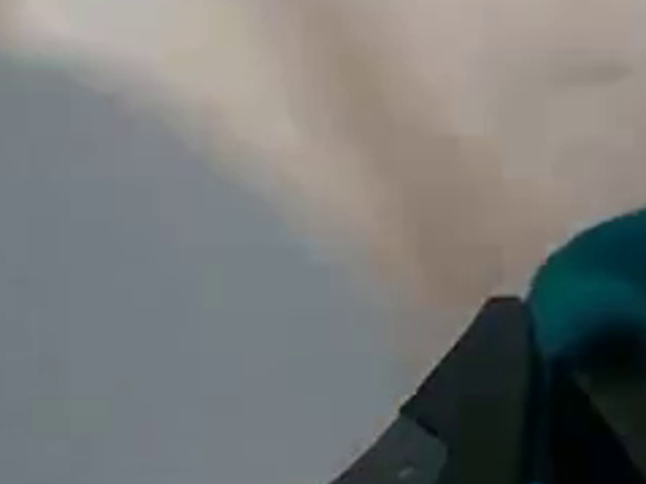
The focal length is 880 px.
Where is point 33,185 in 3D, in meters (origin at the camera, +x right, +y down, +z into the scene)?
(-0.067, -0.014, 0.219)

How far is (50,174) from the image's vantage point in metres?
0.217

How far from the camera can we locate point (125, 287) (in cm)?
20.8

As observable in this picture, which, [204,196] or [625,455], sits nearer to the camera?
[625,455]

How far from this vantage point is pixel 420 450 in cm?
6.8

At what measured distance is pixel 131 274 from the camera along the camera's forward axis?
0.207 metres

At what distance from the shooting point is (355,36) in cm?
17.5

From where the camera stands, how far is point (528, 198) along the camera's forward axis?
0.159m

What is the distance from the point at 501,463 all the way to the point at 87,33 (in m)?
0.171

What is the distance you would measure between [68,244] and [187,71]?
52 millimetres

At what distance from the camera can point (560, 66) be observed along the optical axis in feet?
0.506

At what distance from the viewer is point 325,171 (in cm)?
18.0

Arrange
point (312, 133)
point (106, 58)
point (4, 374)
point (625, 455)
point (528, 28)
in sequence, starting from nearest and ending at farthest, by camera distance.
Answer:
point (625, 455), point (528, 28), point (312, 133), point (106, 58), point (4, 374)

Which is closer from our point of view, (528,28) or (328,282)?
(528,28)

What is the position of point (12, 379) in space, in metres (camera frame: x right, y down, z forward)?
(-0.073, 0.033, 0.227)

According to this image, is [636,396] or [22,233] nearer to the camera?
[636,396]

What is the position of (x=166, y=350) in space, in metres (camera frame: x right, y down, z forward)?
(-0.033, 0.023, 0.203)

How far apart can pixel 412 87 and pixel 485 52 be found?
0.016 m

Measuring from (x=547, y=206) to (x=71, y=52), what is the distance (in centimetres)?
11.8

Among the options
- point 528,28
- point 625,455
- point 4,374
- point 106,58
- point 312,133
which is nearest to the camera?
point 625,455

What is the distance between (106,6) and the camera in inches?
8.08

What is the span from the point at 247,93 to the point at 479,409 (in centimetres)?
12.6

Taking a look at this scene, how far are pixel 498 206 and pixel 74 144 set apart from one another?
104mm
